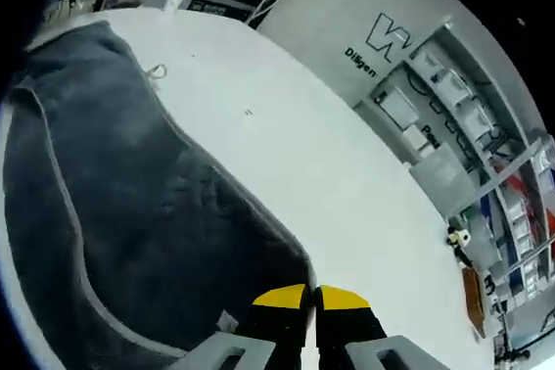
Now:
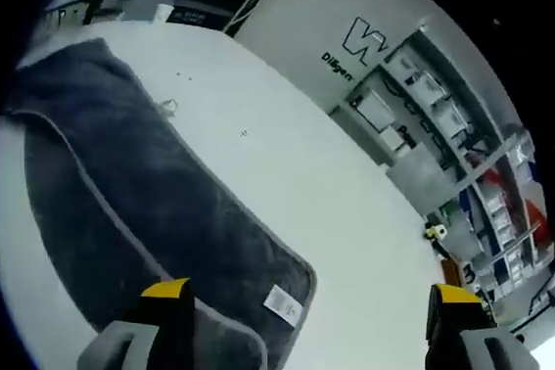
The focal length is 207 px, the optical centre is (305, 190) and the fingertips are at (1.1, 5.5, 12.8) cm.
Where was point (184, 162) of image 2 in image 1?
[158, 128]
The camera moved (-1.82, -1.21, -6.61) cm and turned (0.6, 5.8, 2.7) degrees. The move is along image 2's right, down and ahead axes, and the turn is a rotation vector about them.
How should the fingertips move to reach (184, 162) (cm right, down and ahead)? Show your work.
Same point in image 1: (158, 128)
Lens distortion: too large to triangulate
Depth by eye ~ 24.2 cm
Right of the camera ~ -16.2 cm
Down from the camera ~ -3.7 cm
From the fingertips = (right, down, depth) - fingertips = (-16.2, -3.7, 24.2) - (1.1, 5.5, 12.8) = (-17.3, -9.2, 11.4) cm
Would the fingertips close on that exact spot? no
